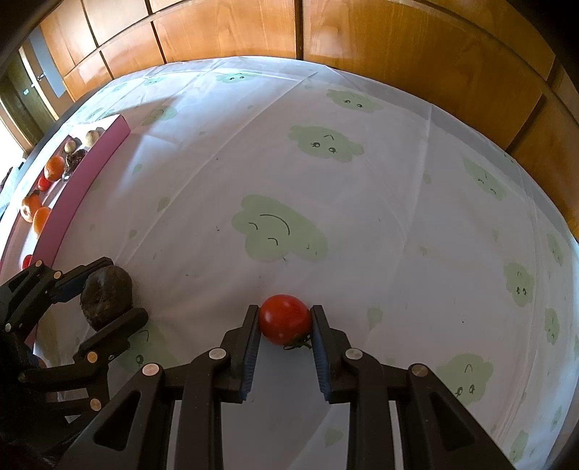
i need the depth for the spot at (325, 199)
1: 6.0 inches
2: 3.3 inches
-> 1
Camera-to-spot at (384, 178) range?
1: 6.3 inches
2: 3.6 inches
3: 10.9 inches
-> 1
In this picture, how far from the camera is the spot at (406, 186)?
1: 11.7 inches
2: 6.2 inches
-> 2
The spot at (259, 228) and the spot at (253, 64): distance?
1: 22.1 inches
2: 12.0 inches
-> 2
